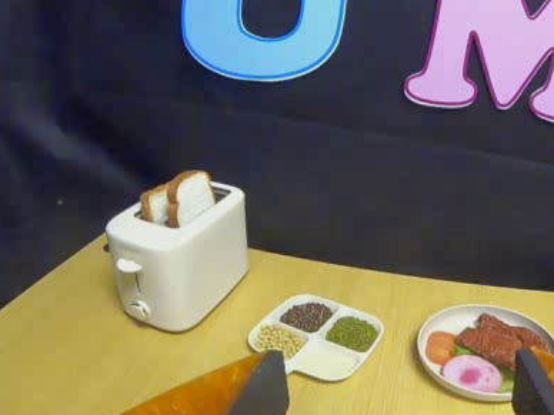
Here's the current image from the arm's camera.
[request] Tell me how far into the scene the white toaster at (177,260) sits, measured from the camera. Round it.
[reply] 25 inches
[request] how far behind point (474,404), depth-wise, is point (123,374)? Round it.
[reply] 4 inches
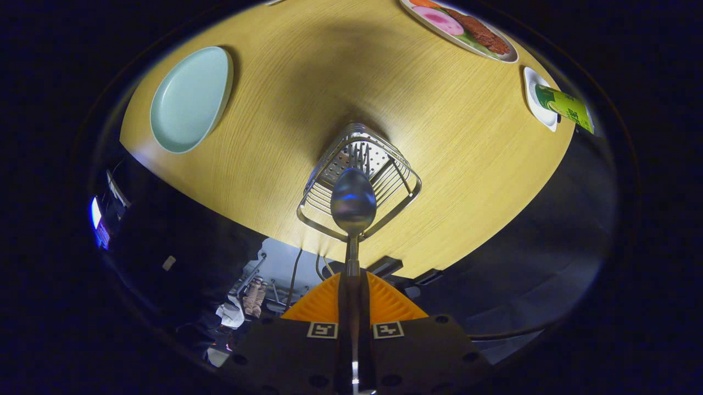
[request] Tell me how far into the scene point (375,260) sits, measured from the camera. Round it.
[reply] 14 inches
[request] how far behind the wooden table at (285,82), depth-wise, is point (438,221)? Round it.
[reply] 6 inches
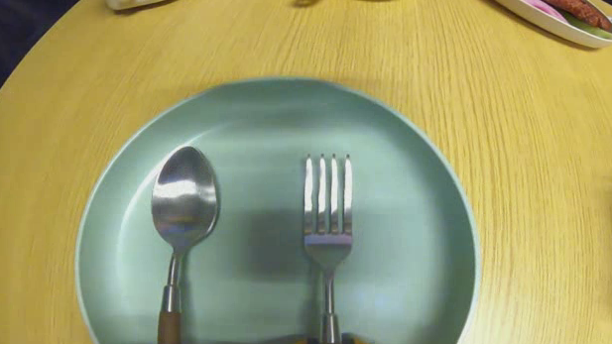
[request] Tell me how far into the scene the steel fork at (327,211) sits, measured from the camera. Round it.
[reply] 6 inches
